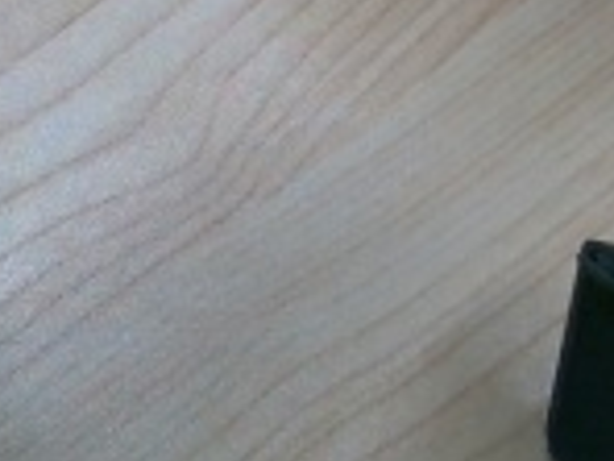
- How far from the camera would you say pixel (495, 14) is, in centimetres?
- About 13.6 centimetres.
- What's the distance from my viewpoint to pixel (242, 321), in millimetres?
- Approximately 106 millimetres.
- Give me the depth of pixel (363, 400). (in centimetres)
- Roughly 10.3 centimetres from the viewpoint.
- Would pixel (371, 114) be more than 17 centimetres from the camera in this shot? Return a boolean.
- false
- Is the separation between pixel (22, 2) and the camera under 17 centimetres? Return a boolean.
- true
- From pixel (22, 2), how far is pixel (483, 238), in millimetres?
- ~69 millimetres
